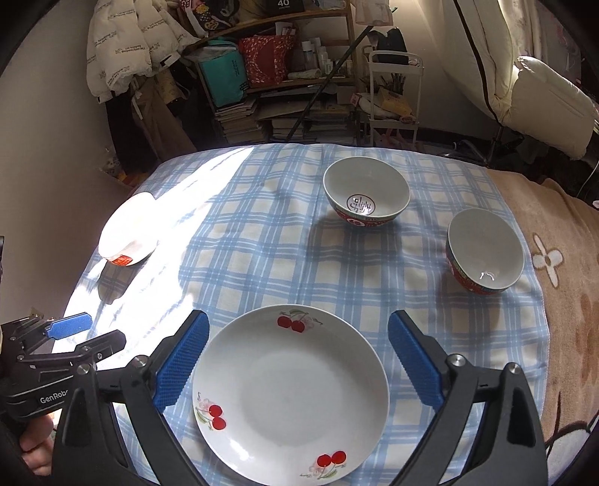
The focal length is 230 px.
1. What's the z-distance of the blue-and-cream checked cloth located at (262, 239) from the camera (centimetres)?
About 31.2 centimetres.
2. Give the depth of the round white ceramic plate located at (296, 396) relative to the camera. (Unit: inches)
7.8 inches or so.
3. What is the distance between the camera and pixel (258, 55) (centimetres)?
That's 69.1 centimetres.
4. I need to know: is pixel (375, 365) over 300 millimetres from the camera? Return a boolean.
false
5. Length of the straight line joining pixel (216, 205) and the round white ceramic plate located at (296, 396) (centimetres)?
Somewhere around 31.7 centimetres.
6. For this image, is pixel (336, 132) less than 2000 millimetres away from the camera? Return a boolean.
true
